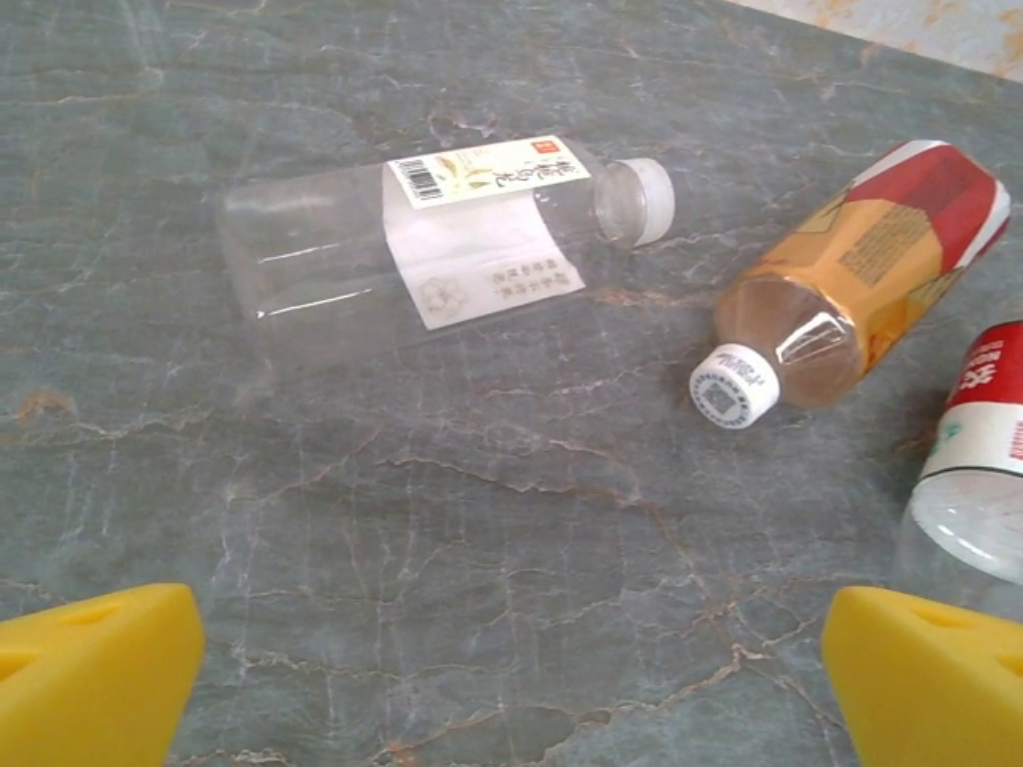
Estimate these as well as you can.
> 7.9 centimetres: is the brown bottle wider than that? (yes/no)
no
> How far away from the viewer does the brown bottle sit?
24.1 centimetres
